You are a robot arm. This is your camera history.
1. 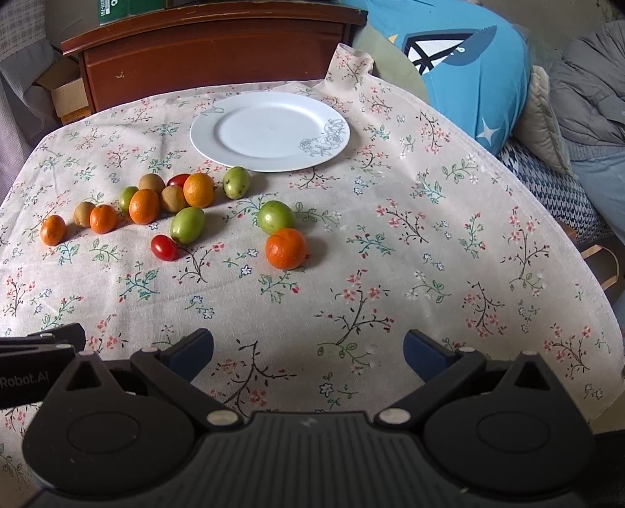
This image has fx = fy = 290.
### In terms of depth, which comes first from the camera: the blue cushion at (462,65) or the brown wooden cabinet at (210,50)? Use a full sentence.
Weighing the blue cushion at (462,65) against the brown wooden cabinet at (210,50) for camera distance, the nearer is the blue cushion.

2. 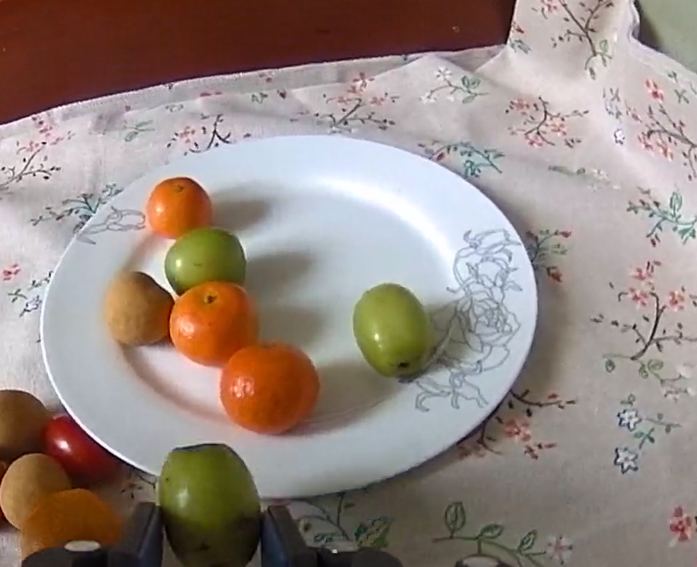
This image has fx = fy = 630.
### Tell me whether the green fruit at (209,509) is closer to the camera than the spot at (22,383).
Yes.

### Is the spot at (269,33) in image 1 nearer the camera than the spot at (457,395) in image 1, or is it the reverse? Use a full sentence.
Looking at the spot at (269,33) in image 1 and the spot at (457,395) in image 1, what sits nearer the lens is the spot at (457,395) in image 1.

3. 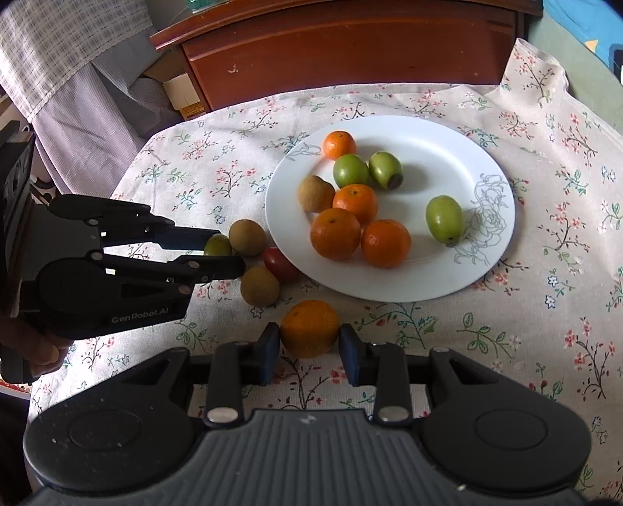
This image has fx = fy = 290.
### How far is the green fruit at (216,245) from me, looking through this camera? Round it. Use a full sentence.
The camera depth at the green fruit at (216,245) is 21 cm.

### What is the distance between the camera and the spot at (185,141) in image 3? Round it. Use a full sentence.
The spot at (185,141) in image 3 appears at a camera distance of 37 cm.

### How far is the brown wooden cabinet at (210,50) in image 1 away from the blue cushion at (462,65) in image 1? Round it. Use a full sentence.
The distance of the brown wooden cabinet at (210,50) in image 1 from the blue cushion at (462,65) in image 1 is about 36 cm.

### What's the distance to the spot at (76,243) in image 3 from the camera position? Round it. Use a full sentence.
The camera depth at the spot at (76,243) in image 3 is 13 cm.

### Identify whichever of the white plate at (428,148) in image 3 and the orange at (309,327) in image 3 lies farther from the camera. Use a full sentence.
Of the white plate at (428,148) in image 3 and the orange at (309,327) in image 3, the one sitting further away is the white plate.

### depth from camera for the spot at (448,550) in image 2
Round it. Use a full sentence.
Relative to the camera, the spot at (448,550) in image 2 sits at a depth of 19 cm.

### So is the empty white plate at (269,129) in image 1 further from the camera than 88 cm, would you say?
No.

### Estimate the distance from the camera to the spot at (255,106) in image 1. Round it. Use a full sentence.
The distance from the camera to the spot at (255,106) in image 1 is 39 cm.

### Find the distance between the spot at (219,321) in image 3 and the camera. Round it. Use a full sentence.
From the lens, the spot at (219,321) in image 3 is about 20 cm away.

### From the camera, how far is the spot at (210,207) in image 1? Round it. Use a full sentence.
Judging by eye, the spot at (210,207) in image 1 is 26 cm from the camera.

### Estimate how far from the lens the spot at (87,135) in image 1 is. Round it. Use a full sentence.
The z-distance from the camera to the spot at (87,135) in image 1 is 34 cm.

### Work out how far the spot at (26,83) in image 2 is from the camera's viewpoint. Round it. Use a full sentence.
The distance from the camera to the spot at (26,83) in image 2 is 36 cm.

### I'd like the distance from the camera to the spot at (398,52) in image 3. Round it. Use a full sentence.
The spot at (398,52) in image 3 lies at roughly 27 cm from the camera.

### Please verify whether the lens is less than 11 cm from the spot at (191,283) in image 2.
No.

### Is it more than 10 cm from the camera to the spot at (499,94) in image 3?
Yes.

